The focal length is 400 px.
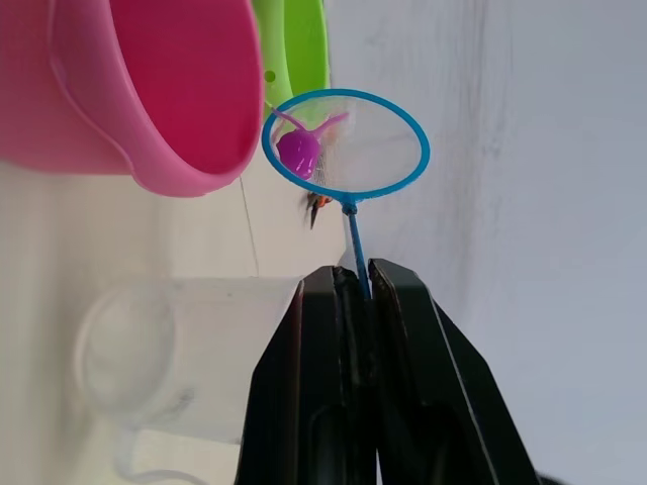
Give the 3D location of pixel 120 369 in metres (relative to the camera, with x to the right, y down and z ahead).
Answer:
(-0.110, 0.070, 0.216)

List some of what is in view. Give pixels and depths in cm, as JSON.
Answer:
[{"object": "magenta fish", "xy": [298, 152], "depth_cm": 17.3}]

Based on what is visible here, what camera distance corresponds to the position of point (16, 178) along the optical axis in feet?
0.55

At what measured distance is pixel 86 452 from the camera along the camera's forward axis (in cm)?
20.1

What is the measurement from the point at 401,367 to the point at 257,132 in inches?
5.96

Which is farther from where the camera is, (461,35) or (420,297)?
(461,35)

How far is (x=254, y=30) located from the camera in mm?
179

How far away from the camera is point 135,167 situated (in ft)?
0.41

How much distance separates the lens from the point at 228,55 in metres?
0.18

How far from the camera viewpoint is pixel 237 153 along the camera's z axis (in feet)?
0.61

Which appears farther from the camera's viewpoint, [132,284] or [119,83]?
[132,284]

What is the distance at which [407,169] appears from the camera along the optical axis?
172 millimetres

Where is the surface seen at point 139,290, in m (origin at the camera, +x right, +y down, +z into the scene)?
(-0.106, 0.028, 0.228)

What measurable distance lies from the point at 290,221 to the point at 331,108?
296 millimetres

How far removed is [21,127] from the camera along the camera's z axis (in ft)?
0.44

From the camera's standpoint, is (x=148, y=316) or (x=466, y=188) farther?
(x=466, y=188)

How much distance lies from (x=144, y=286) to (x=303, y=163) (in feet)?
0.42
